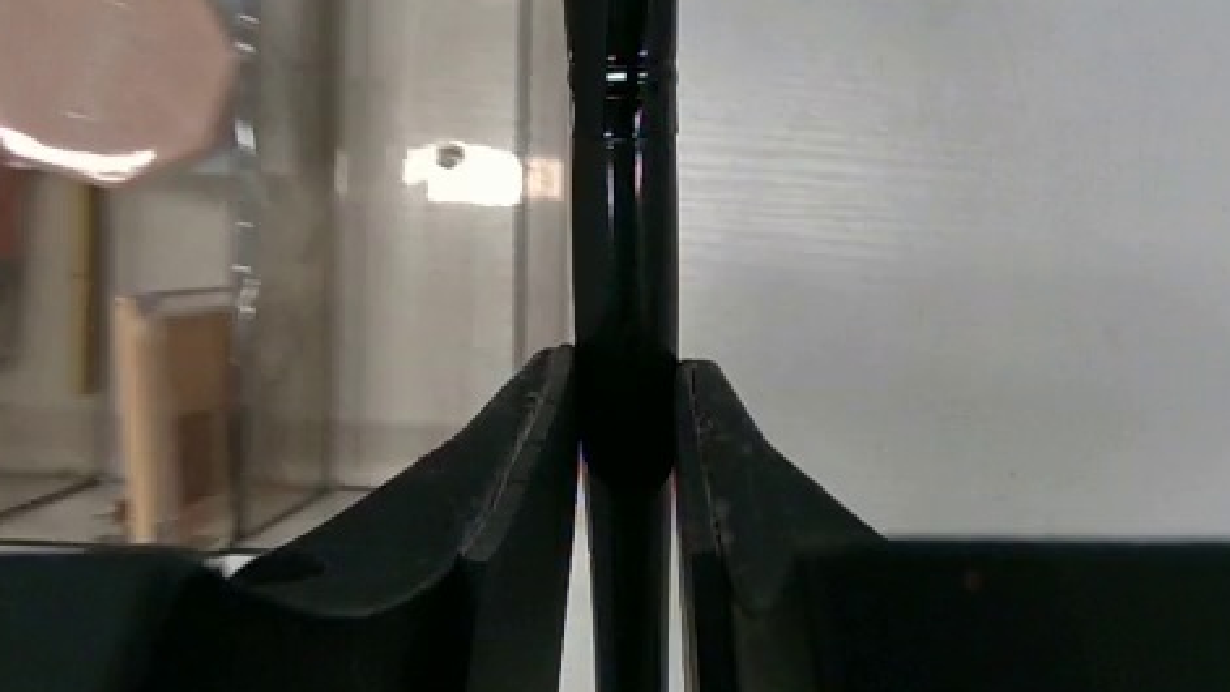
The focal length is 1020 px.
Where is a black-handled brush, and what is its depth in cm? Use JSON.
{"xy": [617, 110], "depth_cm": 12.2}
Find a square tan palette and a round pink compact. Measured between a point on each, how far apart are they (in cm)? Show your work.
Square tan palette: pixel (171, 413), depth ≈ 27.4 cm
Round pink compact: pixel (100, 56), depth ≈ 26.3 cm
Difference across the image ≈ 9.6 cm
Depth difference = 27.4 − 26.3 = 1.1 cm
Distance = √(difference across the image² + depth difference²) = √(9.6² + 1.1²) = 9.7 cm
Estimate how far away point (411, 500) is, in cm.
9.0
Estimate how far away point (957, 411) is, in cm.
31.2
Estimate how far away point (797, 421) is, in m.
0.317
